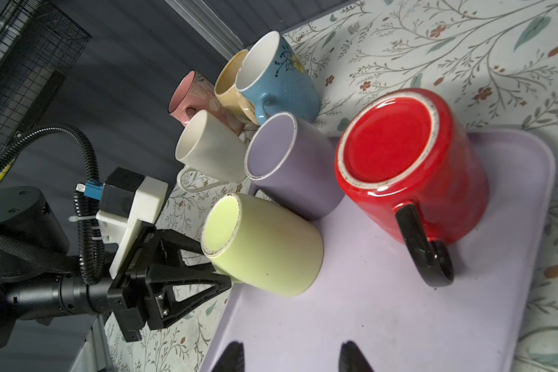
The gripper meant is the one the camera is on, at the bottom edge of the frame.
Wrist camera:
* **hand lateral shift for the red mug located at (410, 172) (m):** 0.070 right
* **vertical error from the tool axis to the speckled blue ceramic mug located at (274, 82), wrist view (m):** 0.057 up
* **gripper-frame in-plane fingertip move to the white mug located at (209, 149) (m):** 0.113 left, 0.028 down
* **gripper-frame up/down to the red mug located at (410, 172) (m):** 0.030 up
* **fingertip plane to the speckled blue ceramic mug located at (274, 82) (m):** 0.290
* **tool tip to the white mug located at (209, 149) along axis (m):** 0.322
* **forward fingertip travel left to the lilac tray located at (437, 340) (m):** 0.066
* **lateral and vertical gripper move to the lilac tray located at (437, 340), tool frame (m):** 0.103 right, 0.080 down
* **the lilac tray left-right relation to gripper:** right
